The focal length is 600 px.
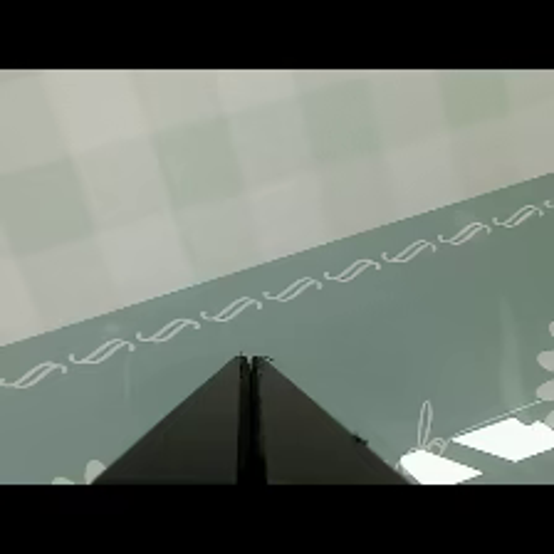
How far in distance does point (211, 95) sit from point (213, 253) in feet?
0.260

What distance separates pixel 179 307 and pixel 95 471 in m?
0.096

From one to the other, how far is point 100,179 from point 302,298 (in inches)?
4.79

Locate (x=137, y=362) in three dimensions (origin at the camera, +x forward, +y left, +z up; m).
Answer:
(0.307, 0.062, -0.039)

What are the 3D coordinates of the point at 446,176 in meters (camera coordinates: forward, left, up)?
(0.332, -0.105, 0.061)

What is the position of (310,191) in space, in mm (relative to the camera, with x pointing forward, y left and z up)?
(315, -28, 50)

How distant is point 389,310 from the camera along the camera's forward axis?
335mm

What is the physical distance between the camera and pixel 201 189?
302mm

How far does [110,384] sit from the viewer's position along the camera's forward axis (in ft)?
1.002

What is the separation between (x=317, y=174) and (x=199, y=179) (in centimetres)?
6.3

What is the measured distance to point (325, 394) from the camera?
1.094 feet

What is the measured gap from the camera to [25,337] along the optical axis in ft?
0.961

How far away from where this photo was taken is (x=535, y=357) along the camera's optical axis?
362mm

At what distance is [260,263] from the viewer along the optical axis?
315 millimetres

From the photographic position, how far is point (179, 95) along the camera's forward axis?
293 mm

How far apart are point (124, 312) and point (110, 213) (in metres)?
0.050

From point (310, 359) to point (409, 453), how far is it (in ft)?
0.285

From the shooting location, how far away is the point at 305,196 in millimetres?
315
